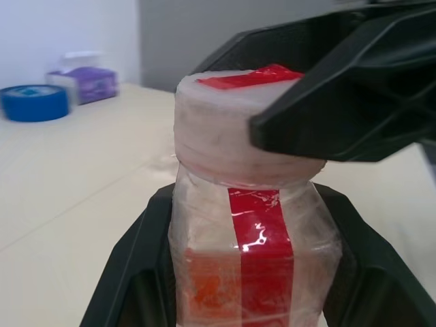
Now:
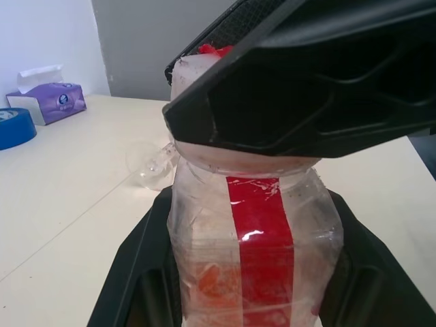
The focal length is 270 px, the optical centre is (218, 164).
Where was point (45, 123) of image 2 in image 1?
[80, 103]
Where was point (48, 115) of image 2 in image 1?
[83, 96]
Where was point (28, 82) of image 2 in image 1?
[70, 64]
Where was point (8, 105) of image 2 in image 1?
[47, 83]
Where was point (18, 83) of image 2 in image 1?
[60, 63]
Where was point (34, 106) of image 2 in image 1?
[71, 86]
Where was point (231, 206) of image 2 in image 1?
moved
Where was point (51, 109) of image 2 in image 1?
[86, 91]
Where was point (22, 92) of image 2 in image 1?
[62, 72]
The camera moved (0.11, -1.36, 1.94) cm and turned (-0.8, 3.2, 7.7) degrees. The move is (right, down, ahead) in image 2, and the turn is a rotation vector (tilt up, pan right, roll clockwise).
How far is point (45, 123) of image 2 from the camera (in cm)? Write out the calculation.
In image 1: (80, 103)
Lens distortion: small
Without the rotation = (80, 103) rotated by (0.8, -3.2, -7.7) degrees = (52, 118)
Parallax in x = 52 - 45 = 7 px, too small to triangulate
Estimated depth ≈ 54.6 cm
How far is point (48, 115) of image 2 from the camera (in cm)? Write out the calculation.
In image 1: (83, 96)
Lens distortion: small
Without the rotation = (83, 96) rotated by (0.8, -3.2, -7.7) degrees = (55, 110)
Parallax in x = 55 - 48 = 7 px, too small to triangulate
Estimated depth ≈ 54.8 cm
